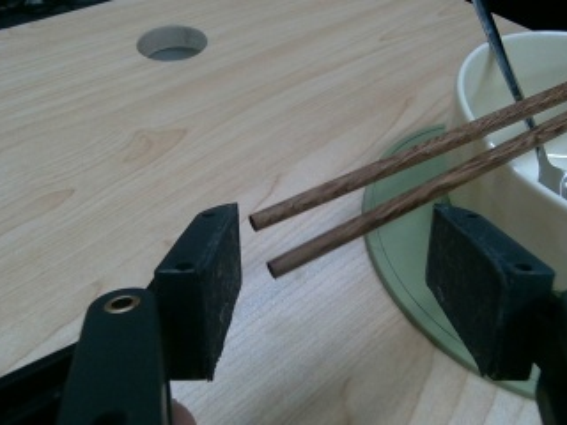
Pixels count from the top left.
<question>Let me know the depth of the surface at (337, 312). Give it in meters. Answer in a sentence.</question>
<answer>The surface at (337, 312) is at a depth of 0.160 meters.</answer>
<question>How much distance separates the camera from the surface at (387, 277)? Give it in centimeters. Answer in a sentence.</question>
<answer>In camera coordinates, the surface at (387, 277) has a depth of 16.6 centimeters.</answer>
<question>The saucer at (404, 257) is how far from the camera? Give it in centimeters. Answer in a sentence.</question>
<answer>The estimated depth of the saucer at (404, 257) from the camera is 17.1 centimeters.</answer>
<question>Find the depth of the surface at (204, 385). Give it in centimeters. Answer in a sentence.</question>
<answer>The z-distance from the camera to the surface at (204, 385) is 14.1 centimeters.</answer>
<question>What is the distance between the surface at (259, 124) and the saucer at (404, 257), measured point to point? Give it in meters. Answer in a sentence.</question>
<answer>Between the surface at (259, 124) and the saucer at (404, 257), the distance is 0.117 meters.</answer>
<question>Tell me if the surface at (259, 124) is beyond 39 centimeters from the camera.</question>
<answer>No.</answer>
